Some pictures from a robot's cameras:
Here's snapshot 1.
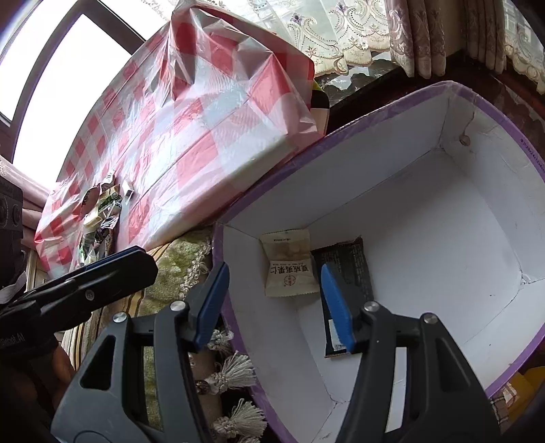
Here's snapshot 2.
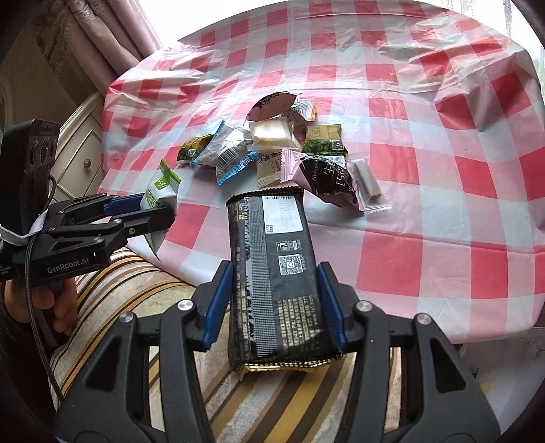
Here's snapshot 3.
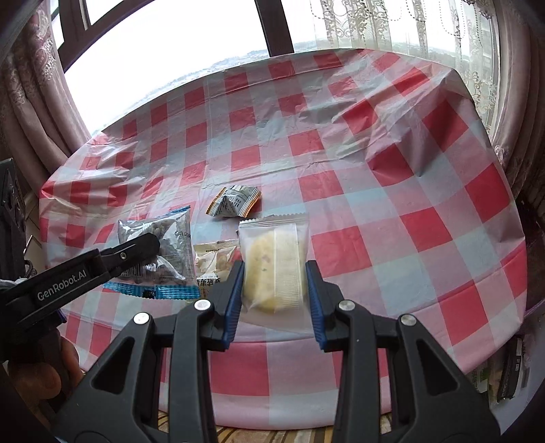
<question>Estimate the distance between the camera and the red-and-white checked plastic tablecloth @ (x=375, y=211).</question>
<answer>Estimated at 9.4 inches.</answer>
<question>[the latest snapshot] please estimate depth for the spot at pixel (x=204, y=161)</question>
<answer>Somewhere near 15.8 inches.</answer>
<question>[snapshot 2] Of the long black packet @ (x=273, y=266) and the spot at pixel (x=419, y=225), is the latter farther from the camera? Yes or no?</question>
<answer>yes</answer>
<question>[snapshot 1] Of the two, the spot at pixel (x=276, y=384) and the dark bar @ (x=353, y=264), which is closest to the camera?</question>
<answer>The nearer one is the spot at pixel (x=276, y=384).</answer>
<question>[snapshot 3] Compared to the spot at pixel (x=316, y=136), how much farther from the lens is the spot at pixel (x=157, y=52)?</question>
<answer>The spot at pixel (x=157, y=52) is farther by 6.5 inches.</answer>
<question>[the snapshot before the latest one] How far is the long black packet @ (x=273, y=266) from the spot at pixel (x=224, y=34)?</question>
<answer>I'd say 25.0 inches.</answer>
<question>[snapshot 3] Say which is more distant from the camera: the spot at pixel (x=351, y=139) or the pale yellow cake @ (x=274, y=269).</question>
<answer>The spot at pixel (x=351, y=139) is further.</answer>
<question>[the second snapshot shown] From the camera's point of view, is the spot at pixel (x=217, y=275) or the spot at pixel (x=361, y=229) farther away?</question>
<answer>The spot at pixel (x=361, y=229).</answer>
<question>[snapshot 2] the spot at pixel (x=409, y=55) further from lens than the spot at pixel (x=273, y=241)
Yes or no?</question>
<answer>yes</answer>
